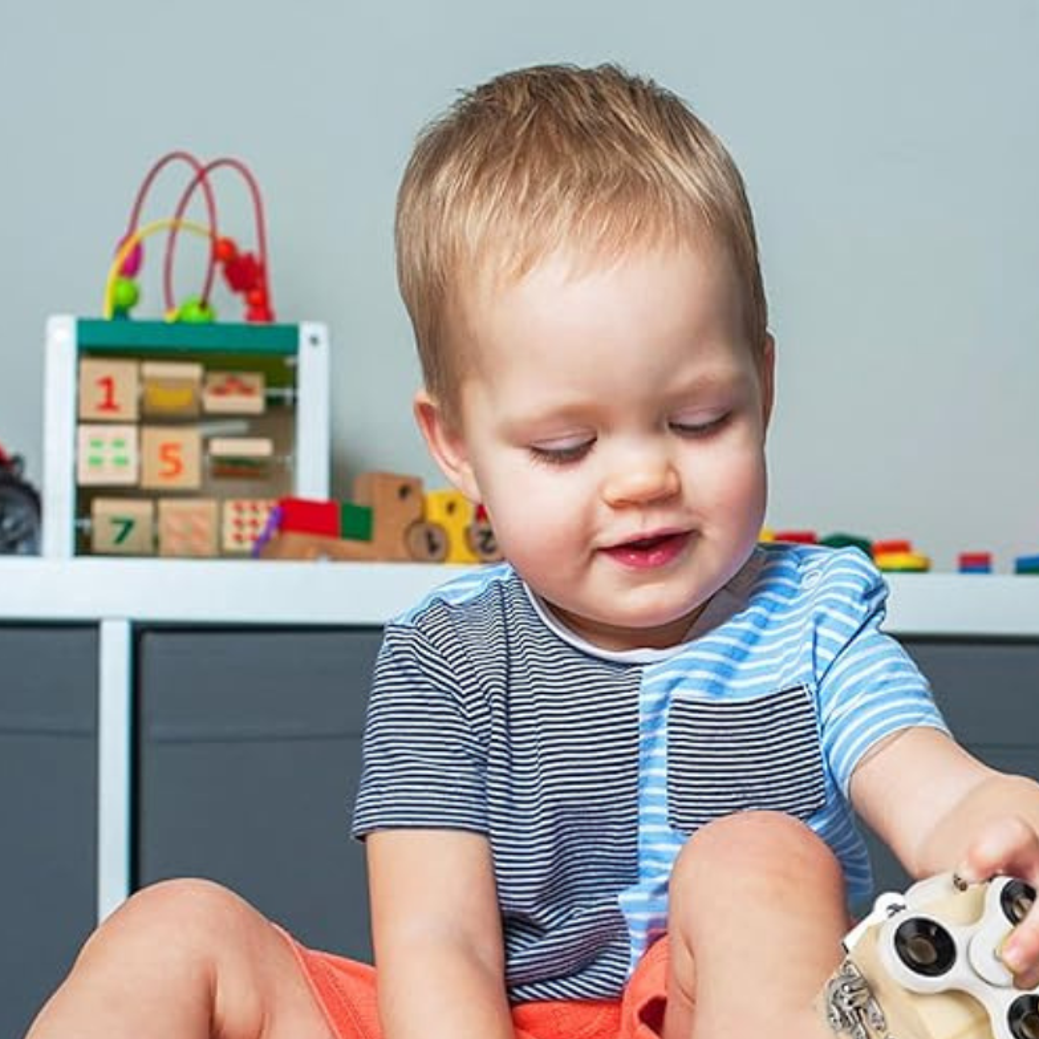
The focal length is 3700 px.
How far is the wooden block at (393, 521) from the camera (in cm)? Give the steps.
Opposite edges: (388, 472), (388, 561)
Physical span ≈ 4.7 cm
Apparent span = 561 - 472 = 89 px
Distance = focal length × physical span / apparent span = 3700 × 4.7 / 89 = 195.4 cm
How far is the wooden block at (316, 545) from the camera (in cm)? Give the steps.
Opposite edges: (260, 552), (375, 557)
Physical span ≈ 5.9 cm
Apparent span = √((375 - 260)² + (557 - 552)²) = 115 px
Distance = focal length × physical span / apparent span = 3700 × 5.9 / 115 = 189.8 cm
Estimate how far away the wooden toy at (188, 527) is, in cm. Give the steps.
Opposite edges: (157, 526), (220, 526)
Physical span ≈ 3.4 cm
Apparent span = 220 - 157 = 63 px
Distance = focal length × physical span / apparent span = 3700 × 3.4 / 63 = 199.7 cm
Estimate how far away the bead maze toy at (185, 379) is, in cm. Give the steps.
Opposite edges: (185, 151), (185, 559)
Physical span ≈ 22.0 cm
Apparent span = 559 - 151 = 408 px
Distance = focal length × physical span / apparent span = 3700 × 22.0 / 408 = 199.5 cm
